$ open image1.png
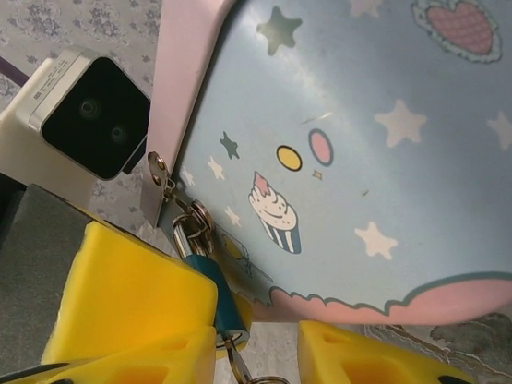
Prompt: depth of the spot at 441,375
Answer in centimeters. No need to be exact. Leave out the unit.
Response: 6

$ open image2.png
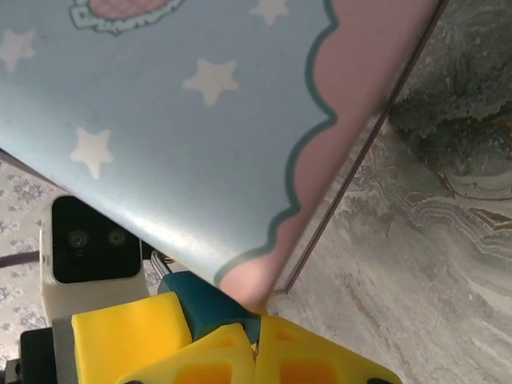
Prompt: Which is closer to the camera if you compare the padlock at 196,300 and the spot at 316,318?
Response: padlock at 196,300

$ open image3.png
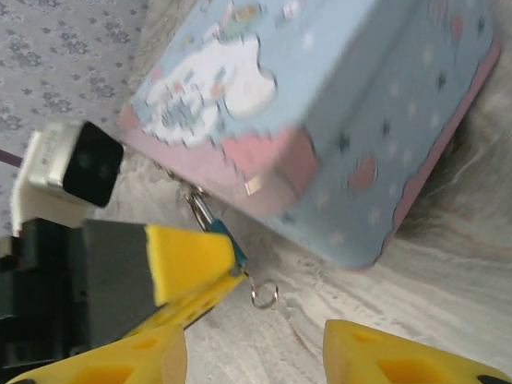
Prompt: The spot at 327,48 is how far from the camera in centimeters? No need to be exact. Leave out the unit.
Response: 11

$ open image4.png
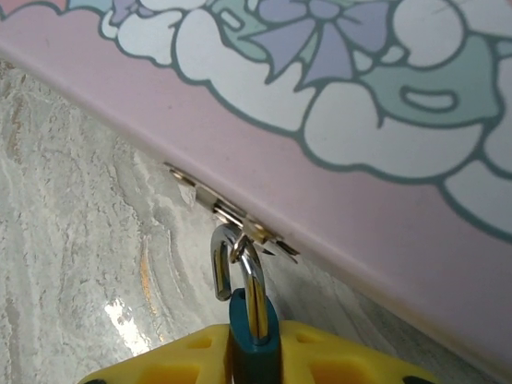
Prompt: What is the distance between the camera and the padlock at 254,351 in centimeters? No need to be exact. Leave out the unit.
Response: 7

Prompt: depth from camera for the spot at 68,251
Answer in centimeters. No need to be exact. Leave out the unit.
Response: 13

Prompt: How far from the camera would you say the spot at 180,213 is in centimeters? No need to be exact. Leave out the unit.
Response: 13

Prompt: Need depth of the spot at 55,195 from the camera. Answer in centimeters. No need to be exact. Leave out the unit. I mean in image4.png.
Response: 14

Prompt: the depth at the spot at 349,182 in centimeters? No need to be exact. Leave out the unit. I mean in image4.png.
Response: 4

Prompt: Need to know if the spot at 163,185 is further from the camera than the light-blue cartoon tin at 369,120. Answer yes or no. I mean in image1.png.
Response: Yes.

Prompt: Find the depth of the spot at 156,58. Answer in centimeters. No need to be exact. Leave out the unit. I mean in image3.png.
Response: 56

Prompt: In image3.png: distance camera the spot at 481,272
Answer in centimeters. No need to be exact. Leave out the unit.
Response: 14

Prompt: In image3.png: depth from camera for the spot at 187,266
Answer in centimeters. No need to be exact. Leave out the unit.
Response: 15

